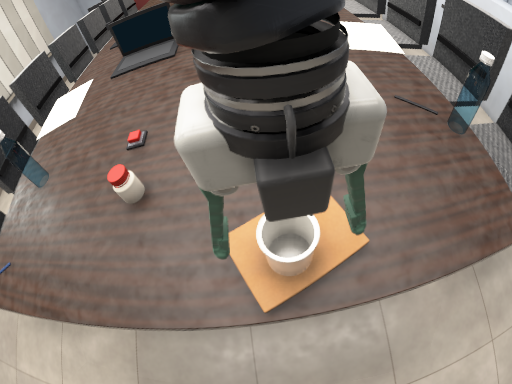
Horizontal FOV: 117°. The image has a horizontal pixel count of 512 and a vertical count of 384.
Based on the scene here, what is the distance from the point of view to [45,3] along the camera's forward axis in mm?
2335

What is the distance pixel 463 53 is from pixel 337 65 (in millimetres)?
1569

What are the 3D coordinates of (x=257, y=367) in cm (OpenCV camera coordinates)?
(0.7, 76.2, 90.7)

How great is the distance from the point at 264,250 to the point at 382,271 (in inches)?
8.77

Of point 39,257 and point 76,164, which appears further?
point 76,164

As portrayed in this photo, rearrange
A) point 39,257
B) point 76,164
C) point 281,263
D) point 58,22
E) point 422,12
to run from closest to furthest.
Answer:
1. point 281,263
2. point 39,257
3. point 76,164
4. point 422,12
5. point 58,22

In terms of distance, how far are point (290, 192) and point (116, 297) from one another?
48.4 centimetres

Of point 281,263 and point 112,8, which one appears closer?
point 281,263

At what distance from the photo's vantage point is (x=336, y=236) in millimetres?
421

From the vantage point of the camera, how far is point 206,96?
0.098 metres

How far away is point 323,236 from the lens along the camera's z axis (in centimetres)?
42.5

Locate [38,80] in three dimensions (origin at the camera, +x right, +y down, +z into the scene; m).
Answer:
(-1.718, -0.881, 1.314)

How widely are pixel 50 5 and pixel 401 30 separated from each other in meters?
5.290

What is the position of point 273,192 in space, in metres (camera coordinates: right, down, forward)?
(0.007, 0.000, 0.100)

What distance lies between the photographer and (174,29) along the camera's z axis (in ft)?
0.209

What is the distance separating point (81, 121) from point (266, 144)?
104.5 centimetres

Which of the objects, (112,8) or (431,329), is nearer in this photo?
(431,329)

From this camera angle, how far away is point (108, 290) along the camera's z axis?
43.1 centimetres

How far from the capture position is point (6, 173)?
3.404 ft

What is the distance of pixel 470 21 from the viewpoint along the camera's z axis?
75.5 cm

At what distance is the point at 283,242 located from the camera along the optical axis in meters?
0.427

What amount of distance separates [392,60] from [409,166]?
0.509m

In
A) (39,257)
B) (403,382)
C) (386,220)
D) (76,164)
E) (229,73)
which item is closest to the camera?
(229,73)
